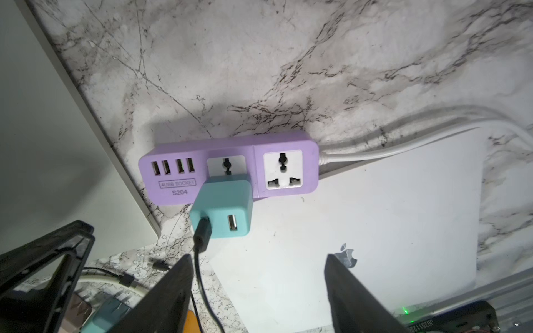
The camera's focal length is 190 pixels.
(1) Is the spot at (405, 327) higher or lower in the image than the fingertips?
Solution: lower
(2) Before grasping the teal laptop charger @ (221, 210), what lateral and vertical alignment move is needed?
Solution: left: 1.1 inches, then up: 0.2 inches
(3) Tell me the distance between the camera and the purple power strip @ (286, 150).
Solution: 6.3 inches
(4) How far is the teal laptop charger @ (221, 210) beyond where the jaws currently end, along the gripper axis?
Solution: 1.4 inches
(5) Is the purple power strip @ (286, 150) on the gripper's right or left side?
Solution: right
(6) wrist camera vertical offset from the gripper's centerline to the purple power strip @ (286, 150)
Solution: up: 1.0 inches
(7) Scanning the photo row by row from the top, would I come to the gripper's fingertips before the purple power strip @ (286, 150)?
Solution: no
